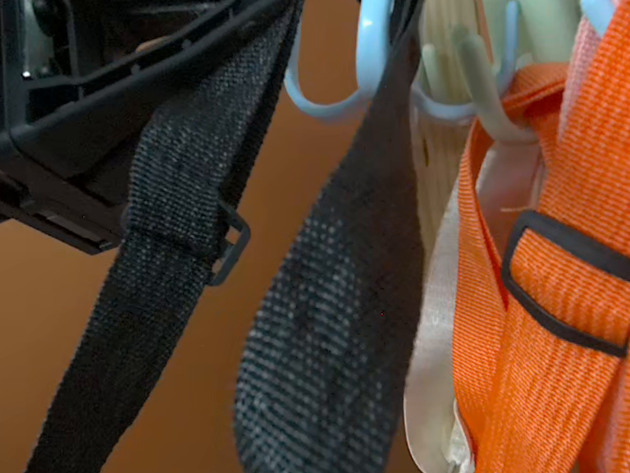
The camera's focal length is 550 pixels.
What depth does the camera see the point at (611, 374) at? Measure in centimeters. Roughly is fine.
16
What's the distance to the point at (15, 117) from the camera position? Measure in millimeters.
147
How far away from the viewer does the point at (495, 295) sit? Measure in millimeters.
200
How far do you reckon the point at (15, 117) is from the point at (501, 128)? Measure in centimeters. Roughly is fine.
14
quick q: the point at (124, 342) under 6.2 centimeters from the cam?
No.
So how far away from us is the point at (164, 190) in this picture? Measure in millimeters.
149
